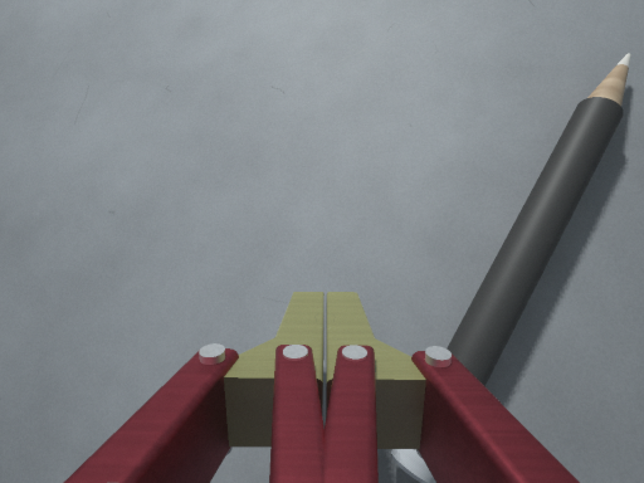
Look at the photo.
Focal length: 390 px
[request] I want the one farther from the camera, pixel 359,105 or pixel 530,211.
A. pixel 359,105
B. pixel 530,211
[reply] A
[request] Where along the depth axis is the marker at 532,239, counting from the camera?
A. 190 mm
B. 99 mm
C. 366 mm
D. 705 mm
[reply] B
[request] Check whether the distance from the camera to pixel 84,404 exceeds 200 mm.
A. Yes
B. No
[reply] B
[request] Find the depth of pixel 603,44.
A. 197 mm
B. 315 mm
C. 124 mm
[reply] C
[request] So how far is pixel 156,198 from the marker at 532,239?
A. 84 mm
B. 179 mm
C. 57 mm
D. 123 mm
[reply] D
